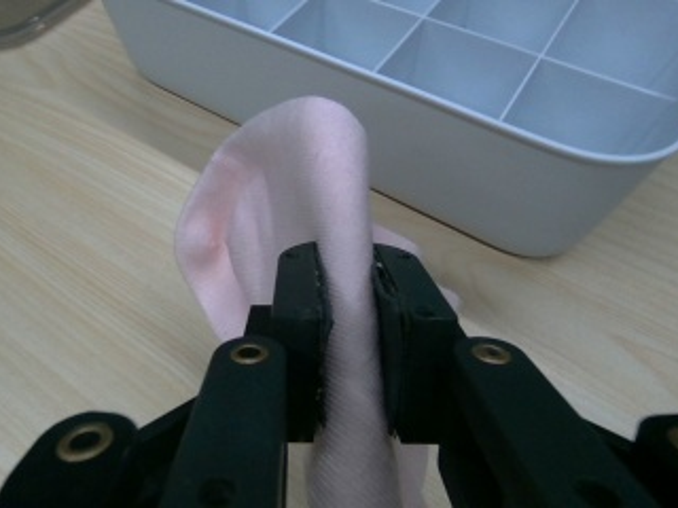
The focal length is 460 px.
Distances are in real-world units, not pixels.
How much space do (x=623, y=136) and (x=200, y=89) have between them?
225 millimetres

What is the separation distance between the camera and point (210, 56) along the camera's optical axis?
0.230 meters

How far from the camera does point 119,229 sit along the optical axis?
0.237 metres

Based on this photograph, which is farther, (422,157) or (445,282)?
(445,282)

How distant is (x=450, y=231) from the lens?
0.793 feet

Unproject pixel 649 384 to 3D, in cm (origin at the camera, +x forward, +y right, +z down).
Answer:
(20.6, 13.2, 5.6)

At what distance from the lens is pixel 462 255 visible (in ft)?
0.771

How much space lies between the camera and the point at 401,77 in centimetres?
25.3

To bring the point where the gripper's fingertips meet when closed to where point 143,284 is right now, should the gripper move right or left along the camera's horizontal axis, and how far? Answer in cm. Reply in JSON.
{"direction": "left", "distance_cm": 9.7}

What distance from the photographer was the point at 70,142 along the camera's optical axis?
26.8cm

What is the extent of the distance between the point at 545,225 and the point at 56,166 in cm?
26.4

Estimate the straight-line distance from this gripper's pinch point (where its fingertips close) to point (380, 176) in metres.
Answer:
0.133

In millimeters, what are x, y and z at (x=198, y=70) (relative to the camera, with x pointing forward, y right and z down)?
(249, -78, -102)

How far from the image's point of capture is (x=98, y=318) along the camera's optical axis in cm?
21.1

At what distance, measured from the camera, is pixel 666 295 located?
0.745 feet

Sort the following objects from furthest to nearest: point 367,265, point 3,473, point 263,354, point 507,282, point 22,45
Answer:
point 22,45
point 507,282
point 3,473
point 367,265
point 263,354

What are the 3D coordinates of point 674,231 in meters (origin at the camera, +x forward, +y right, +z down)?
(0.246, 0.170, -0.011)

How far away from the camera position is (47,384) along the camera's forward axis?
19.5 centimetres

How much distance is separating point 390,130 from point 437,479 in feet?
0.473

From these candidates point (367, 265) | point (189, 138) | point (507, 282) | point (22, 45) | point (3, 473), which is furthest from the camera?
point (22, 45)

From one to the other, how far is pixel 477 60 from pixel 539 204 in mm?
92

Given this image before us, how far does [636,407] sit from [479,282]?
80 mm

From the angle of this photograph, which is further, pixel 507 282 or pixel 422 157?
pixel 507 282

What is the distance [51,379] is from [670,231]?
30.8cm

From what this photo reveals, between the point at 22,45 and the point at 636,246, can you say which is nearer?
the point at 636,246

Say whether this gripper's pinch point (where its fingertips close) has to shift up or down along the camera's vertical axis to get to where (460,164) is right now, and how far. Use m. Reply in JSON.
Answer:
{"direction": "up", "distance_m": 0.044}

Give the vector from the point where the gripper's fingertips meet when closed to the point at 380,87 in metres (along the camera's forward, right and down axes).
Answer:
(0.071, 0.016, -0.072)
